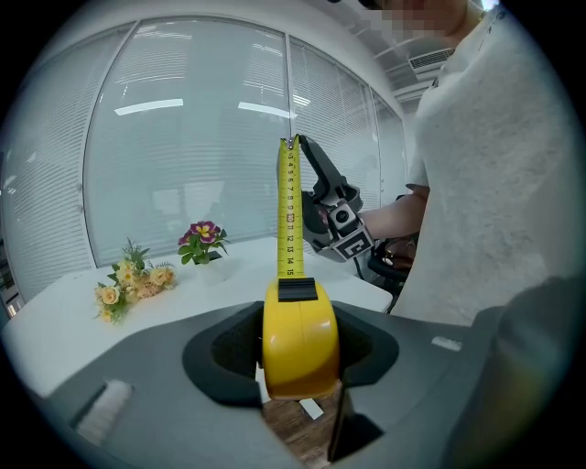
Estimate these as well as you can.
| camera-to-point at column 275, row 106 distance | 60.1 centimetres |
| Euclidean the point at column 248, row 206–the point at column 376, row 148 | 140.8 centimetres |
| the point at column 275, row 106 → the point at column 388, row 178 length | 142.0 centimetres |
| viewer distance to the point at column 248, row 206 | 64.9 centimetres |
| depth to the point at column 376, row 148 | 116.5 centimetres |
